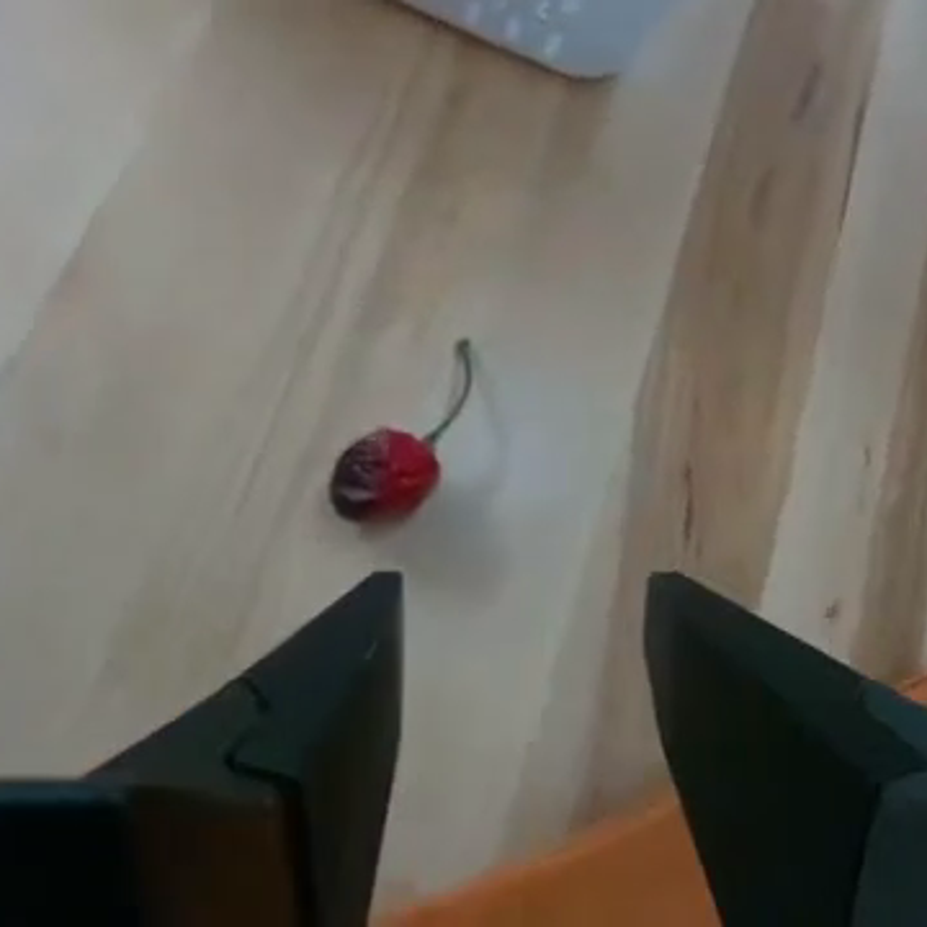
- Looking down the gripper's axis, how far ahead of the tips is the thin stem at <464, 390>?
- 3.6 in ahead.
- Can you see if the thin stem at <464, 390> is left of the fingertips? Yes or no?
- yes
